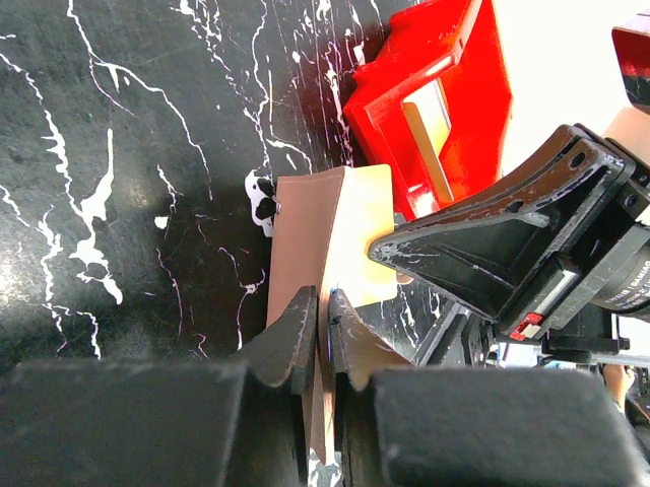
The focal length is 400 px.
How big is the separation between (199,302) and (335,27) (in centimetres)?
21.0

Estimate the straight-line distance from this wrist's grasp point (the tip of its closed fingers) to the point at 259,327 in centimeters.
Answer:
6.8

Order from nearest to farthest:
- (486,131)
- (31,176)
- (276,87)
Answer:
(31,176)
(276,87)
(486,131)

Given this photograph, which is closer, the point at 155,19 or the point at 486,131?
the point at 155,19

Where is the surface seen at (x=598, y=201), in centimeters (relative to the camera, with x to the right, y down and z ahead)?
(12.1, -2.0, 17.4)

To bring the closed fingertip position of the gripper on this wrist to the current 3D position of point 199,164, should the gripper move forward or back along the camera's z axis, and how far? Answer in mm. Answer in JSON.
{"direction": "forward", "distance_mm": 29}

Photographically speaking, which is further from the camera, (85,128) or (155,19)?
(155,19)

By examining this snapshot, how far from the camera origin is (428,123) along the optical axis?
0.320 metres

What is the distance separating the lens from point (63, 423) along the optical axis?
0.102 ft

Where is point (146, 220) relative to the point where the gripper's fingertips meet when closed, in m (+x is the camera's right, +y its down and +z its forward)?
(-0.070, -0.030, 0.008)

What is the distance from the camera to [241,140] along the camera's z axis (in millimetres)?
198

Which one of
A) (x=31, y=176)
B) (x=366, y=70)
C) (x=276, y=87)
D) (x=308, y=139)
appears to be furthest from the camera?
(x=366, y=70)

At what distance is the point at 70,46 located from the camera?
0.447 ft

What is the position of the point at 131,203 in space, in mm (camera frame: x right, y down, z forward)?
(-75, -17, 152)

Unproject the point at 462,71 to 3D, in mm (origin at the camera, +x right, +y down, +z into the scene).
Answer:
(126, -163, 365)

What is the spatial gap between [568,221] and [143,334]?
190mm

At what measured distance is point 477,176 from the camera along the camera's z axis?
1.030 feet

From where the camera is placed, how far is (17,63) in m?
0.124

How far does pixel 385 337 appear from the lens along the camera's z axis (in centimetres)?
9.6

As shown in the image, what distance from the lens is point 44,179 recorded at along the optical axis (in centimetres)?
12.9

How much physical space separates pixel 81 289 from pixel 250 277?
0.259ft

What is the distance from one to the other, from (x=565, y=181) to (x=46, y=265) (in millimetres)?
207

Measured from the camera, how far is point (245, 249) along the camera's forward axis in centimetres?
19.8

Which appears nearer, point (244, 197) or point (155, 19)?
point (155, 19)

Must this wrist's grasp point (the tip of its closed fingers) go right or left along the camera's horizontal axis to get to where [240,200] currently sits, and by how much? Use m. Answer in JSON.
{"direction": "left", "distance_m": 0.041}

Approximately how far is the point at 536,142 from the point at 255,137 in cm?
62.3

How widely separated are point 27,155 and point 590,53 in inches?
28.53
